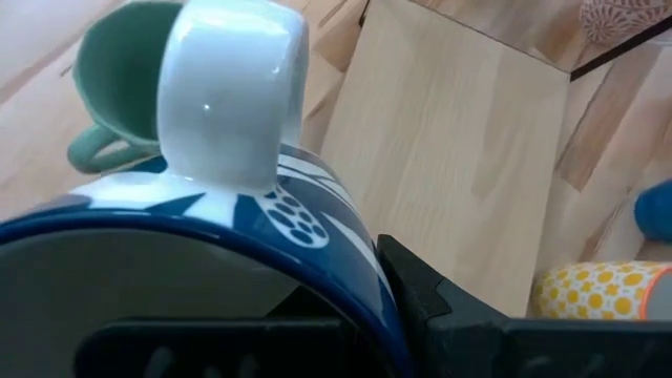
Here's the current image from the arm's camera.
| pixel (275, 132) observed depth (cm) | 7.1 |
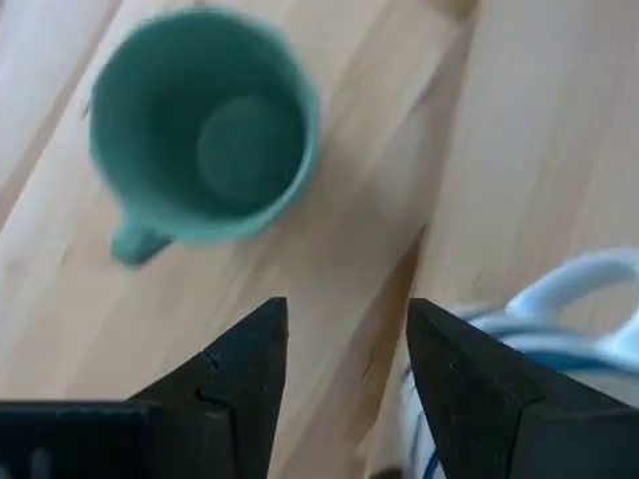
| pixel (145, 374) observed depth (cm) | 27.5 |
